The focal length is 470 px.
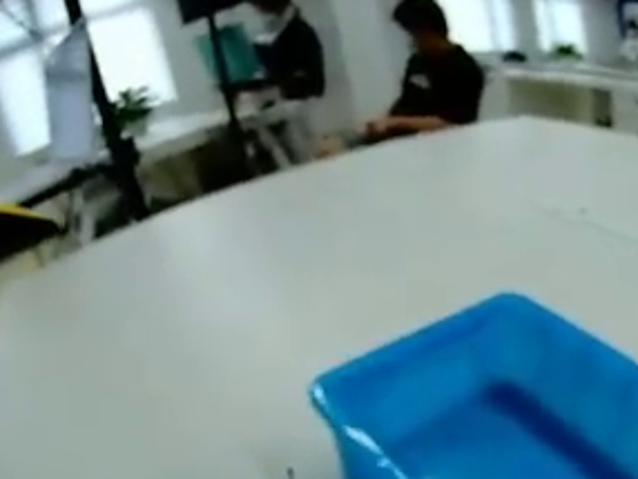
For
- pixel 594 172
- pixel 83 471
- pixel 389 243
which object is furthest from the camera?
pixel 594 172

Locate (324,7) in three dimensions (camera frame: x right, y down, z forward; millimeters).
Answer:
(88, -2272, 4194)

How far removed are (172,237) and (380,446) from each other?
459mm

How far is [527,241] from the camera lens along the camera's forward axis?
1.385ft

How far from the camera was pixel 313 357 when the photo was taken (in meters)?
0.302

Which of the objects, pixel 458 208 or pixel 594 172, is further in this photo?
pixel 594 172

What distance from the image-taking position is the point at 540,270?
368mm

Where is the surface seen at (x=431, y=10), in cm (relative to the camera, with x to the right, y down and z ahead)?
(45.8, -96.0, 173.9)

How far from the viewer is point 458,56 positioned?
1.838m

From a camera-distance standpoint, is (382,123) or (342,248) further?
(382,123)

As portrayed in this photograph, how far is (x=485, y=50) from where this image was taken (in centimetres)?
491.8

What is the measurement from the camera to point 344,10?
12.254ft

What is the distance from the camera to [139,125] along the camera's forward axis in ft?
9.196

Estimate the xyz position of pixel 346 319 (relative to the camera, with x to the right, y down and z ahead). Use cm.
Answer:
(2.0, 5.8, 34.0)

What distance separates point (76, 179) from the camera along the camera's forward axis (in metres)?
0.660

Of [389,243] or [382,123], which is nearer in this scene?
[389,243]

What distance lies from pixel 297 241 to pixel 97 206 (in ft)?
5.767

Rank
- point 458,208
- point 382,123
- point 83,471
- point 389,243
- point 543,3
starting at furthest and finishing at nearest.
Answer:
point 543,3 > point 382,123 > point 458,208 > point 389,243 > point 83,471

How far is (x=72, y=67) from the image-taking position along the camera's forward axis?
2.294 feet

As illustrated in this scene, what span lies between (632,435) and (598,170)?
1.905 feet

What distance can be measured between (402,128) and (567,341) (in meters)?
1.828

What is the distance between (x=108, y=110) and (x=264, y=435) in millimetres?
777

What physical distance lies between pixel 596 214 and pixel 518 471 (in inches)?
15.19
